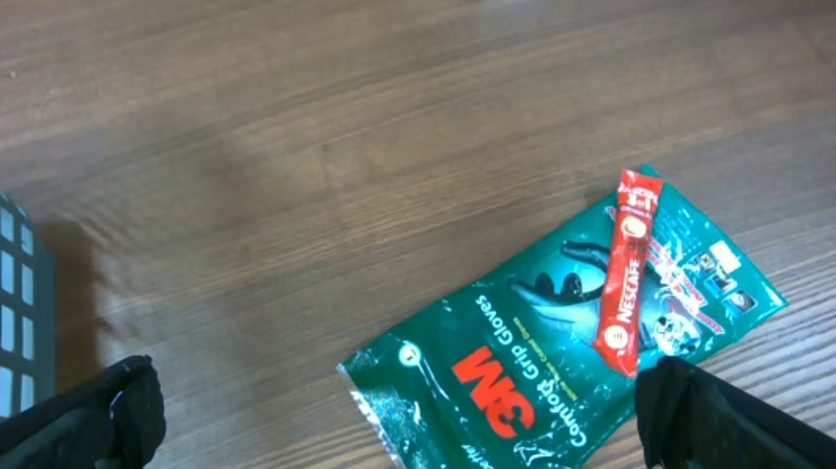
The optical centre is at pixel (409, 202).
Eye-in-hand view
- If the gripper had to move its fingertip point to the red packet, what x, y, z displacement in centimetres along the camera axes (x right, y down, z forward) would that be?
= 17.6, -4.1, 29.1
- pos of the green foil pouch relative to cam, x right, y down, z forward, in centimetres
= 5.5, 12.5, 32.8
